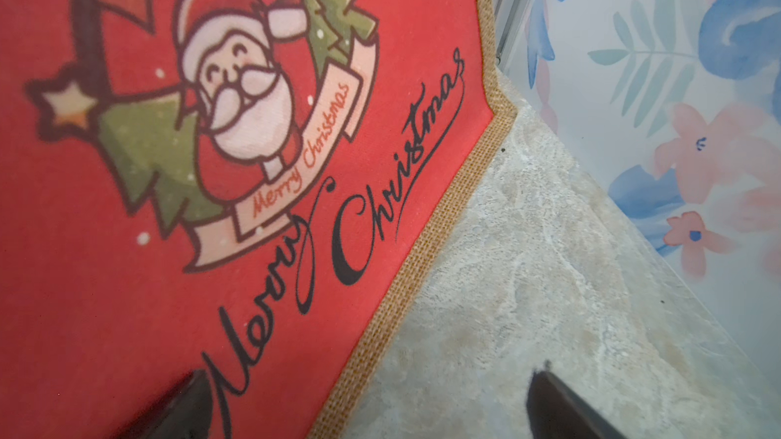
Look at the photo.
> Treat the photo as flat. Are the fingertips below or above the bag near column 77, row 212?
Below.
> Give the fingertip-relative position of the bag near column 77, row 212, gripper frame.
6.3cm left, then 5.5cm up, then 0.3cm back.
